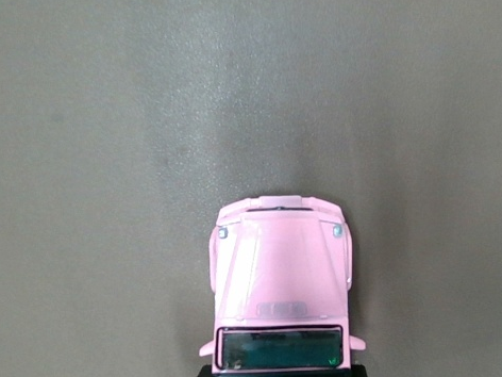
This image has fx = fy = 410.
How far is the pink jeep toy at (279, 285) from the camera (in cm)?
13.7
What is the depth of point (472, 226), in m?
0.165
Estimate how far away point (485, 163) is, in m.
0.160
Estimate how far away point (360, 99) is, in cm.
15.7
